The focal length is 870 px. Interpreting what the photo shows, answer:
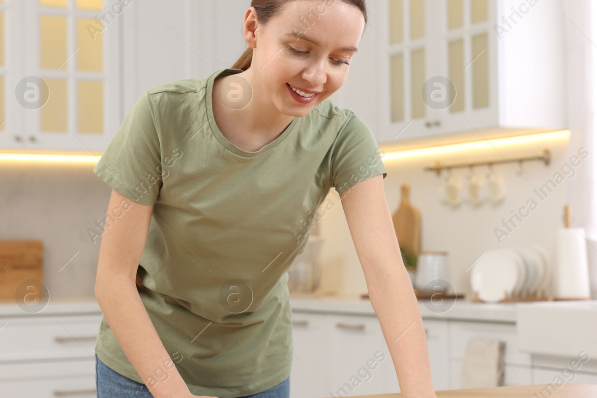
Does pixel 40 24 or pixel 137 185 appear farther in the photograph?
pixel 40 24

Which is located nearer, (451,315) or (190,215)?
(190,215)

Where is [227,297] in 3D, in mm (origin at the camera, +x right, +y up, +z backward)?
(-112, -155, -1370)

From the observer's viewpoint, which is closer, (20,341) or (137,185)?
(137,185)

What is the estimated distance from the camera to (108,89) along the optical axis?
12.3ft

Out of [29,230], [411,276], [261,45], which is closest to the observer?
[261,45]

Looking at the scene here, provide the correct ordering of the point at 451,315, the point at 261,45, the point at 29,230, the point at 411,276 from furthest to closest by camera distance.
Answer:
the point at 29,230, the point at 411,276, the point at 451,315, the point at 261,45

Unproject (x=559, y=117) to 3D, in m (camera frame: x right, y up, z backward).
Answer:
(0.93, 0.29, -3.05)

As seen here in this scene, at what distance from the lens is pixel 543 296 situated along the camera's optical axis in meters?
3.00

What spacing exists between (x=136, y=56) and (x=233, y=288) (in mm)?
2632

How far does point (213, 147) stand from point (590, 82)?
2077 millimetres

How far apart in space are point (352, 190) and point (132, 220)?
1.07 feet

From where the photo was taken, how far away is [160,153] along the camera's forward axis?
4.04 ft

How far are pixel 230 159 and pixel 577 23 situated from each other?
2.15 meters

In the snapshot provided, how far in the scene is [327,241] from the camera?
4.30m

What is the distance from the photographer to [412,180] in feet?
12.2

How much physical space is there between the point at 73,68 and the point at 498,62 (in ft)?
5.92

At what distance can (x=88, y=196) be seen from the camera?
4.08 meters

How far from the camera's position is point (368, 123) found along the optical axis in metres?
3.54

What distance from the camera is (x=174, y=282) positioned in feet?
4.52

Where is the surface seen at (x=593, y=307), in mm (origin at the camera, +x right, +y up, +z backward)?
(807, -297, -2344)

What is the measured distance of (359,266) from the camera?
158 inches

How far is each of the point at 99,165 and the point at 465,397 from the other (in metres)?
0.63
